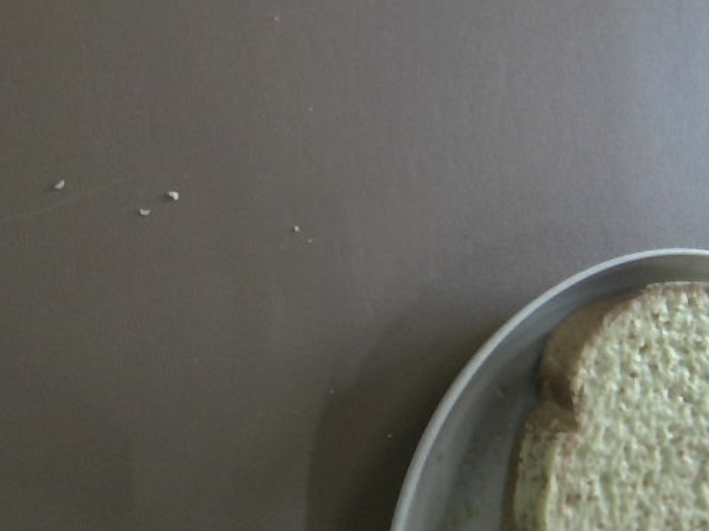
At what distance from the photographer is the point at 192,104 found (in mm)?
184

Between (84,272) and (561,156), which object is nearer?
(84,272)

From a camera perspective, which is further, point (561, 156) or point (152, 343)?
point (561, 156)

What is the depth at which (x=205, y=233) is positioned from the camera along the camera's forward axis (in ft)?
0.60

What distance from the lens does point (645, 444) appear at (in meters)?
0.17

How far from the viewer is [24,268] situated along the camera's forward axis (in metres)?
0.17

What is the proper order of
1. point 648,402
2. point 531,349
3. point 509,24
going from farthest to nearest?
point 509,24
point 531,349
point 648,402

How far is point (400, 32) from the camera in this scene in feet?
0.67

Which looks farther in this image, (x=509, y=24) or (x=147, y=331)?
(x=509, y=24)

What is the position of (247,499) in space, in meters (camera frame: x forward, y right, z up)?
(0.181, -0.029, -0.064)

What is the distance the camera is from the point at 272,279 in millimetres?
188

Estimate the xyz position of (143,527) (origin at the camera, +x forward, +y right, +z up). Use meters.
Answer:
(0.173, -0.055, -0.068)

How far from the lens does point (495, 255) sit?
0.21m

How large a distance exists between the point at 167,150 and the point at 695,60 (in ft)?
0.64

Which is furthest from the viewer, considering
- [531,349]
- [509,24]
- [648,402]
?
[509,24]

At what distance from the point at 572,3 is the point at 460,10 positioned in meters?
0.04

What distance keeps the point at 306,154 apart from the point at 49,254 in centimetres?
7.4

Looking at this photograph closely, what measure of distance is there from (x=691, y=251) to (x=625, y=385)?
59mm

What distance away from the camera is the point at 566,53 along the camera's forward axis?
0.22 meters

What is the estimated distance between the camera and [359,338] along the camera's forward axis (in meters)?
0.19

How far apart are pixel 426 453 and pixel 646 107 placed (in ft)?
0.50

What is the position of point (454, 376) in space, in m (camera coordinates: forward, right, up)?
(0.203, 0.031, -0.034)

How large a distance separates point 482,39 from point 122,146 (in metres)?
0.12
